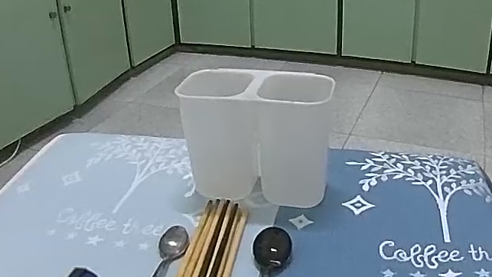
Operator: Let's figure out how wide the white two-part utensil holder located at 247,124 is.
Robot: 14.3cm
